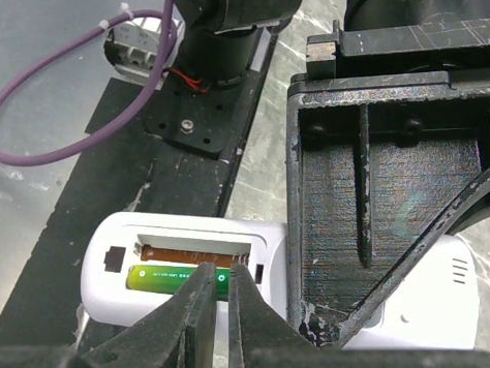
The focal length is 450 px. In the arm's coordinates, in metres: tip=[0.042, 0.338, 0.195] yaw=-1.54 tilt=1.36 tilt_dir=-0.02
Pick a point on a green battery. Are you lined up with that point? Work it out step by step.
Green battery: pixel (165, 278)
Going straight down, the gripper lands at: (175, 366)
Error right in the image ≈ -0.017 m
Error up in the image ≈ 0.004 m
Image right, in the arm's axes = (cos(yaw), sin(yaw)) = (cos(-1.54), sin(-1.54)) = (0.031, -1.000)
Image up, in the arm's axes = (-sin(yaw), cos(yaw)) = (1.000, 0.031)
Move = error right × image right + error up × image up = -0.017 × (0.031, -1.000) + 0.004 × (1.000, 0.031) = (0.003, 0.017) m
Target = tip + move = (0.042, 0.338) + (0.003, 0.017) = (0.045, 0.355) m
Length of the move = √(0.003² + 0.017²) = 0.017 m
Lined up (within 0.02 m)? 0.017 < 0.02, so yes
